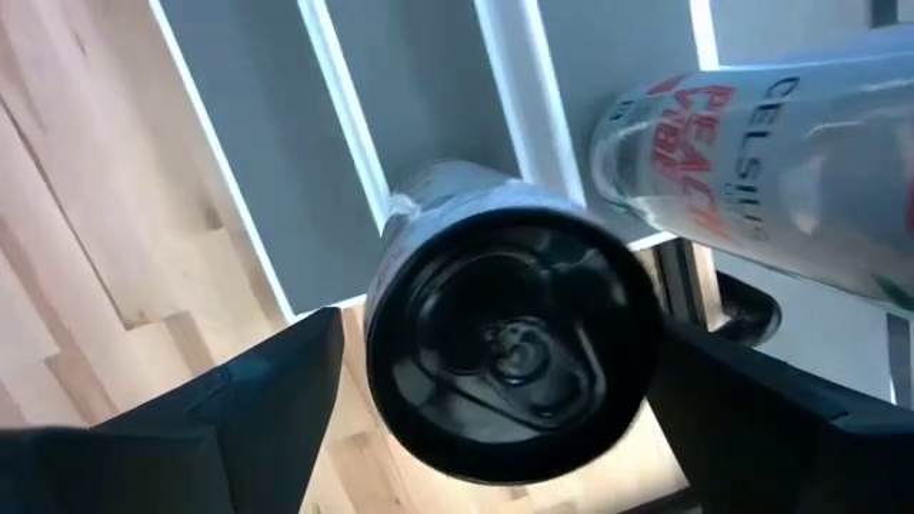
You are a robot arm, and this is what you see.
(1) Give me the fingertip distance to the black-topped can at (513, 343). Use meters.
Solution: About 0.019 m.
